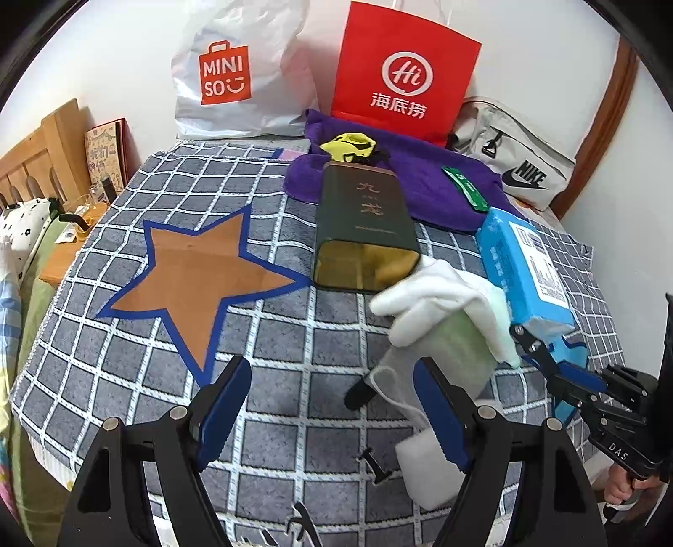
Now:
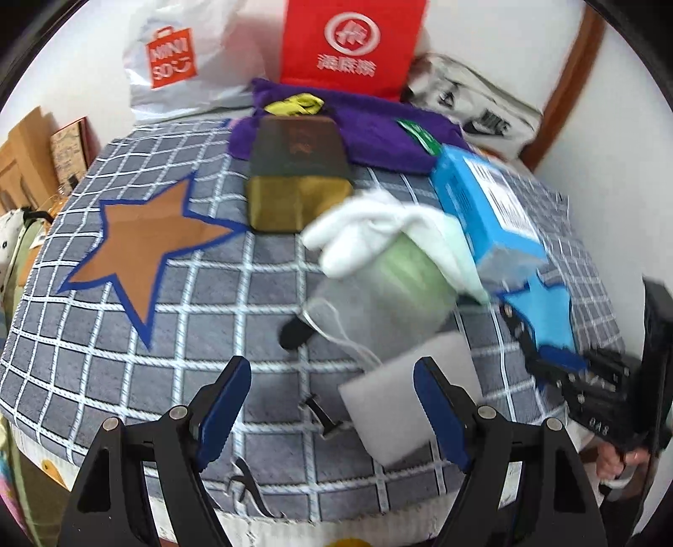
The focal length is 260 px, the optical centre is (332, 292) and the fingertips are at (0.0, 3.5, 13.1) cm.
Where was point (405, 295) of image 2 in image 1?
[456, 364]
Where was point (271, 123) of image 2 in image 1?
[336, 171]
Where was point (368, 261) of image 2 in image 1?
[429, 333]
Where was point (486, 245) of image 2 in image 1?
[526, 316]
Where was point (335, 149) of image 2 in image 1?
[402, 213]
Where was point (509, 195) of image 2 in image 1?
[546, 259]
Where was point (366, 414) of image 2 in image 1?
[413, 465]
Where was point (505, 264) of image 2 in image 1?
[538, 331]
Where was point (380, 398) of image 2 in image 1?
[427, 452]
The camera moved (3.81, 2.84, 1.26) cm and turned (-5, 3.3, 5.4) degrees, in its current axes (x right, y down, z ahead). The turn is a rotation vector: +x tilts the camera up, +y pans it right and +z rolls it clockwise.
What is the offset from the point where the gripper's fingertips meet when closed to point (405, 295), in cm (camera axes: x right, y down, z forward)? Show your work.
Same point in image 1: (456, 364)
Lens distortion: too large to triangulate
Estimated depth: about 17.4 cm
Right of the camera = (x - centre x) * depth / focal length = (405 - 332) * 17.4 / 260 = 4.9 cm
Down from the camera = (y - centre y) * depth / focal length = (295 - 292) * 17.4 / 260 = 0.2 cm
Offset = (right, down, depth) - fingertips = (4.9, 0.2, 17.4) - (0.0, 3.5, 13.1) = (4.9, -3.3, 4.3) cm
Between the fingers? no
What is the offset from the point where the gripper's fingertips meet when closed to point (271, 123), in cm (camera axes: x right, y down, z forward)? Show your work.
Same point in image 1: (336, 171)
Lens distortion: too large to triangulate
Estimated depth: about 20.4 cm
Right of the camera: about -5.8 cm
Down from the camera: about -16.1 cm
Offset = (right, down, depth) - fingertips = (-5.8, -16.1, 20.4) - (0.0, 3.5, 13.1) = (-5.8, -19.6, 7.3) cm
Between the fingers? no
